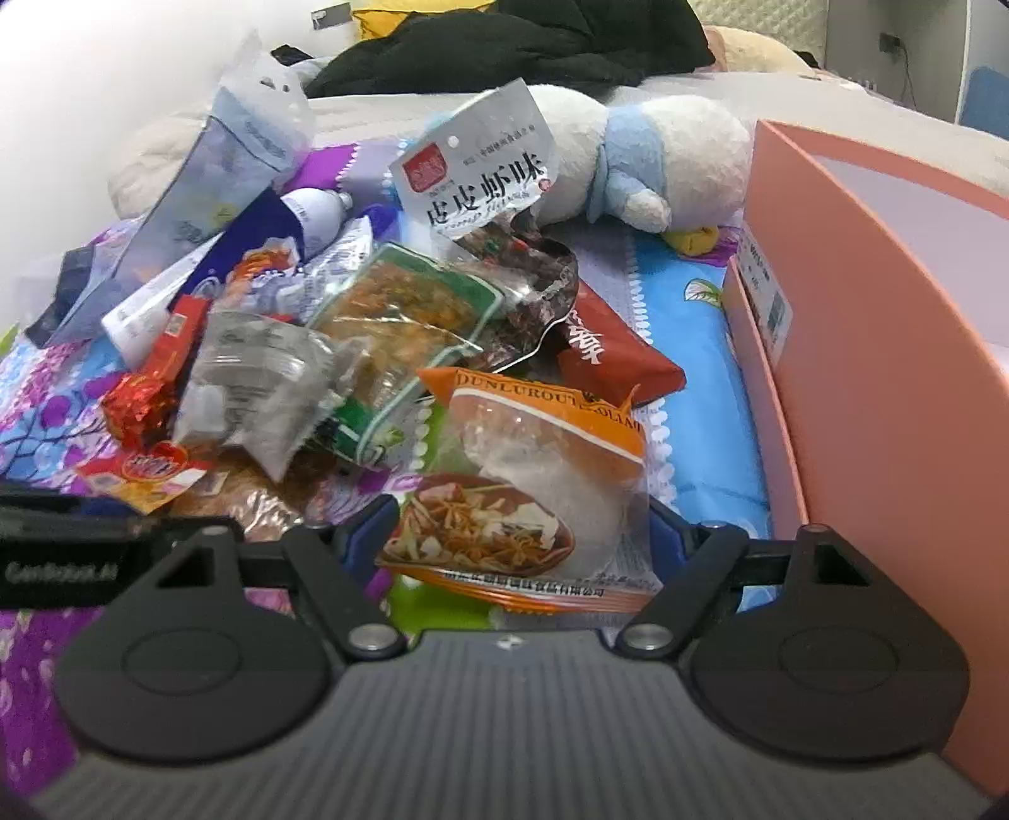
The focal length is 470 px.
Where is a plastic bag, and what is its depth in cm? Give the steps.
Position in the image: (530, 488)
Edge pixels: (510, 605), (559, 387)
Span in pixels = √((559 - 510)² + (605 - 387)²) = 223 px
Actual span ≈ 6.0 cm
Distance = focal length × actual span / span in pixels = 470 × 6.0 / 223 = 12.6 cm
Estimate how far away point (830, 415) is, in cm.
12.4
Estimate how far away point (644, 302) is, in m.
0.264
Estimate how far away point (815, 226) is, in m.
0.133
